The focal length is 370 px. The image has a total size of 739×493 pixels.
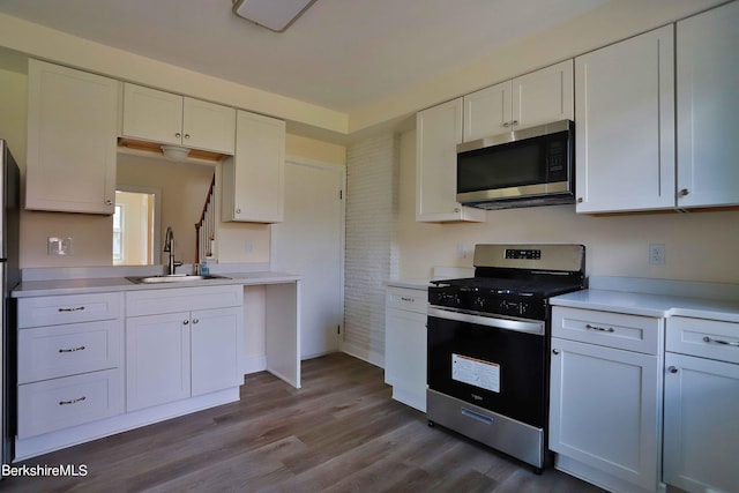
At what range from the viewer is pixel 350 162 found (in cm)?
396

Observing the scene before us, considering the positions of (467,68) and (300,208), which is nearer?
(467,68)

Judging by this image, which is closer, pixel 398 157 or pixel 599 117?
pixel 599 117

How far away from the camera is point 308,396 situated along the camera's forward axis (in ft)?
9.20

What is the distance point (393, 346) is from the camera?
275 centimetres

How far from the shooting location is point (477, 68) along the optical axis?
2.52 metres

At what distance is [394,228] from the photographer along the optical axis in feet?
11.5

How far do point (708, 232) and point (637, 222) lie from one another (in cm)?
30

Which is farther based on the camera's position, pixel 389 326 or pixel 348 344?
pixel 348 344

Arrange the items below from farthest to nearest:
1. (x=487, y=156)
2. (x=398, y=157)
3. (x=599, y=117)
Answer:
(x=398, y=157) > (x=487, y=156) > (x=599, y=117)

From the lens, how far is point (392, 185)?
3471 millimetres

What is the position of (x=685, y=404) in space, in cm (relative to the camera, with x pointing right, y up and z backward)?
(132, -66, -154)

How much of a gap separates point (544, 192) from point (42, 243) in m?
3.16

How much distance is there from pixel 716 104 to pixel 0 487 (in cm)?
376

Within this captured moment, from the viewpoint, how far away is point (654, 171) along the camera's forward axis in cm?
181

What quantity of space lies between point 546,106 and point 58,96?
295 cm

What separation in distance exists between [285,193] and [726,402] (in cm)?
331

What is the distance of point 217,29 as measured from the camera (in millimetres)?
2168

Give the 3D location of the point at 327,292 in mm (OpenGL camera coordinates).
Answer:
(-446, -489, -3891)

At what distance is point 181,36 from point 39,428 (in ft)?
7.72

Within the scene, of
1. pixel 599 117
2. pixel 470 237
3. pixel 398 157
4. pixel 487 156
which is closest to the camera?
pixel 599 117

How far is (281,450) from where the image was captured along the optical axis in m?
2.07

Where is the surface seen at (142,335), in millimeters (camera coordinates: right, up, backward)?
(-1408, -552, -2279)
